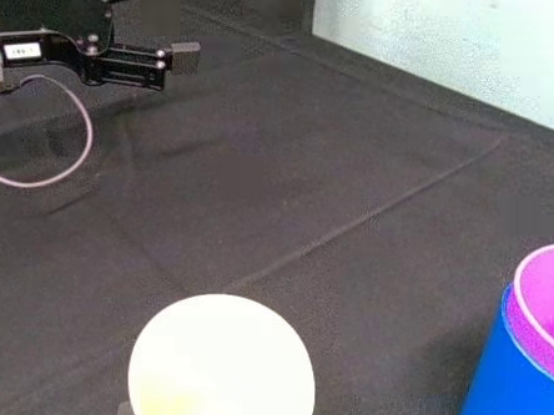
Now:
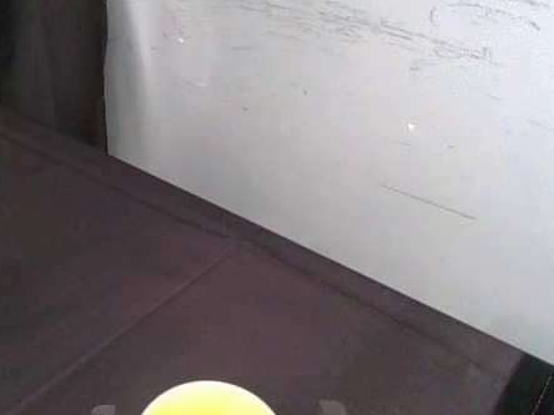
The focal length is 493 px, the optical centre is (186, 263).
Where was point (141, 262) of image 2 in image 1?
[391, 146]
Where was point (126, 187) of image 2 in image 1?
[362, 75]
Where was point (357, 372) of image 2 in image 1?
out of view
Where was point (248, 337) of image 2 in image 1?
[539, 234]
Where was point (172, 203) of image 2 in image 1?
[420, 93]
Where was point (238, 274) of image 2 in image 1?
[515, 169]
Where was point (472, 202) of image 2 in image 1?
out of view
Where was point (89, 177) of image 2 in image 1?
[318, 64]
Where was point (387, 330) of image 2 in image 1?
out of view
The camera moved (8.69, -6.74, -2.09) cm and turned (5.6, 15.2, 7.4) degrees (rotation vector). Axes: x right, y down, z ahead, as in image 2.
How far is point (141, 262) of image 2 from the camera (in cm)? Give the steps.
Match in image 1: (391, 146)
Lens distortion: small
Without the rotation = (391, 146) rotated by (-5.6, -15.2, -7.4) degrees = (236, 187)
Parallax in x = 236 - 141 = 95 px
Pixels from centre = 236 - 186 = 50 px
Depth = (focal length · move right - pixels from centre · move ahead) / parallax = (493 · 8.69 - 50 · (-2.09)) / 95 = (4284.17 - (-104.5)) / 95 = 4388.67 / 95 = 46.2 cm
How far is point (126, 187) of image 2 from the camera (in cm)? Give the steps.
Match in image 1: (362, 75)
Lens distortion: small
Without the rotation = (362, 75) rotated by (-5.6, -15.2, -7.4) degrees = (201, 125)
Parallax in x = 201 - 126 = 75 px
Pixels from centre = 201 - 186 = 15 px
Depth = (focal length · move right - pixels from centre · move ahead) / parallax = (493 · 8.69 - 15 · (-2.09)) / 75 = (4284.17 - (-31.35)) / 75 = 4315.52 / 75 = 57.5 cm
